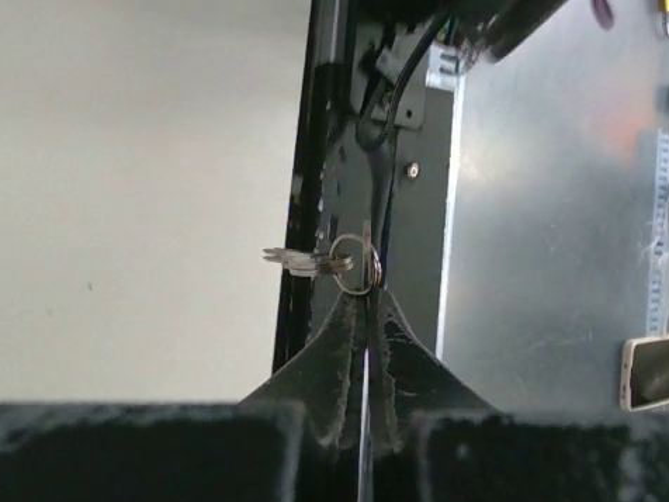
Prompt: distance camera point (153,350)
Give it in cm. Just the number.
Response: 35.3

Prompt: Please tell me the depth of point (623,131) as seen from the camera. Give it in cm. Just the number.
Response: 63.0

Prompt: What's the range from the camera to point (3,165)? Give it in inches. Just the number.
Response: 12.0

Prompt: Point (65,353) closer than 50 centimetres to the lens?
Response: Yes

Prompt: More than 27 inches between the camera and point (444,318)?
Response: No

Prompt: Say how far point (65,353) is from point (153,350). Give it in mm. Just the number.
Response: 47

